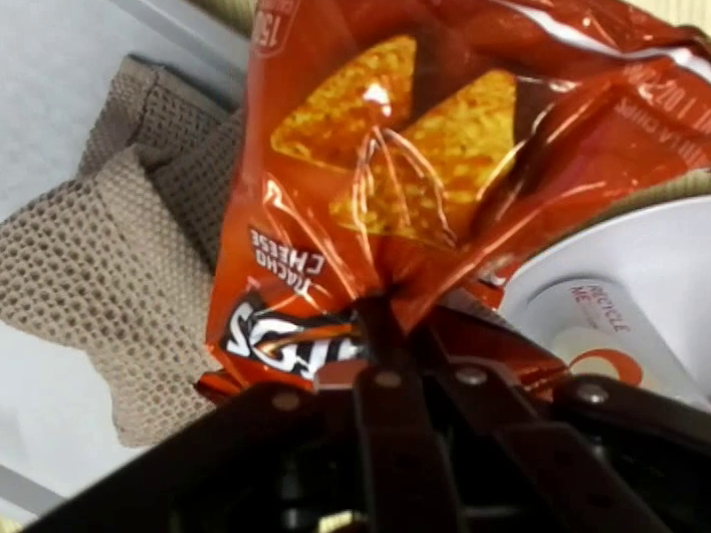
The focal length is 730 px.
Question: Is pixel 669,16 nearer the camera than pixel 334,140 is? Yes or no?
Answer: No.

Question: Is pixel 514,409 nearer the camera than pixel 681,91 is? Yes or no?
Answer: Yes.

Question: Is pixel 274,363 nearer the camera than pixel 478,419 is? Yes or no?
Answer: No.

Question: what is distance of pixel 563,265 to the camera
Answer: 34.7 centimetres.

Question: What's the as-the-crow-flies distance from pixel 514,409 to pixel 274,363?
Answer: 6.7 centimetres.

